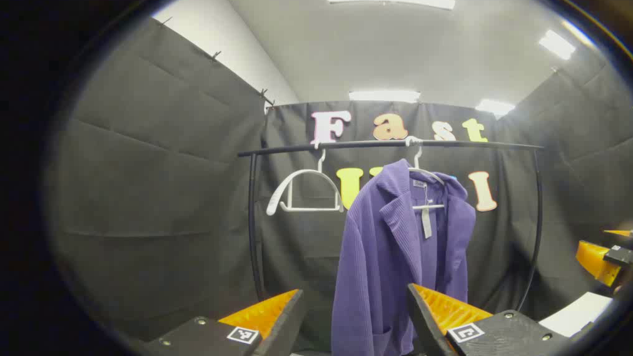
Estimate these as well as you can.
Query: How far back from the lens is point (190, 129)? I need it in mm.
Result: roughly 840 mm
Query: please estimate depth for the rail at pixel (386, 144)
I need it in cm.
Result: roughly 47.1 cm
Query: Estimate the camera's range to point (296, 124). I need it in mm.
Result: roughly 1428 mm
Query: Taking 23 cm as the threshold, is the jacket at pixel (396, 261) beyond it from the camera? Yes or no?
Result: yes
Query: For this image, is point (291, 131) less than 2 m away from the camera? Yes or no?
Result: yes
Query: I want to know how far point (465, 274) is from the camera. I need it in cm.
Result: roughly 37.3 cm
